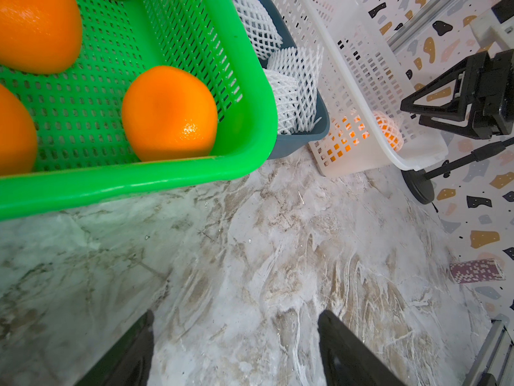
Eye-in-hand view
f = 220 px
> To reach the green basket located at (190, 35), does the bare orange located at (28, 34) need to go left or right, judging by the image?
right
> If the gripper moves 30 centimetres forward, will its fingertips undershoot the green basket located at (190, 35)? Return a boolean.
false
